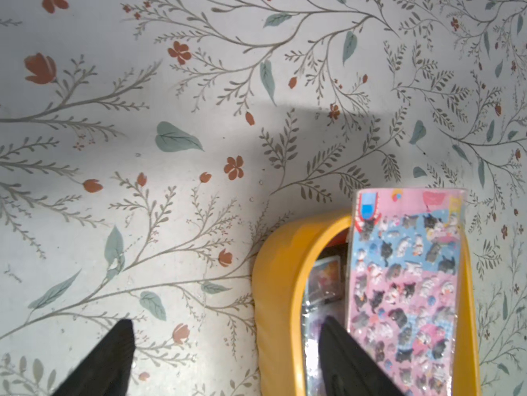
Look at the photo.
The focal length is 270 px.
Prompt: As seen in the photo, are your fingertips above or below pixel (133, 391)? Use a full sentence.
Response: In the photo, the fingertips are above pixel (133, 391).

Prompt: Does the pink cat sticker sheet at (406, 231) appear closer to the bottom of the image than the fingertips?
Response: No.

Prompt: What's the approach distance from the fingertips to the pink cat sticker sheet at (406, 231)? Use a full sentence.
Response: Measured along the approach axis, the fingertips are short of the pink cat sticker sheet at (406, 231) by 2.4 in.

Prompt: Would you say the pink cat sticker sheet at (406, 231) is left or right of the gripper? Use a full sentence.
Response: Aligning the TCP with the pink cat sticker sheet at (406, 231) requires a shift to the right.

